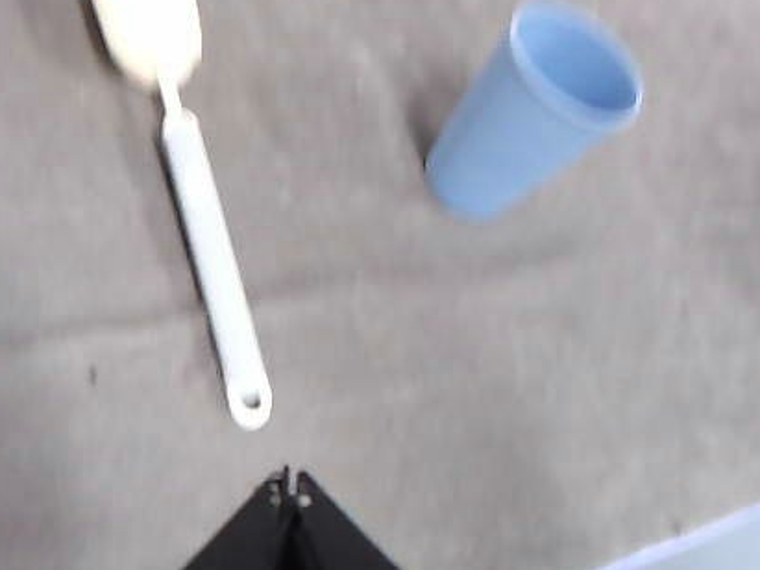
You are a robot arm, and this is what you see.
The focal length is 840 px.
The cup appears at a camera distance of 17.3 inches.
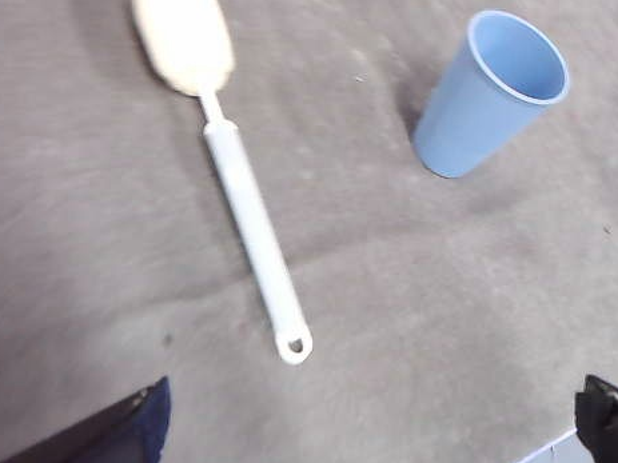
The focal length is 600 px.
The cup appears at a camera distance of 17.1 inches.
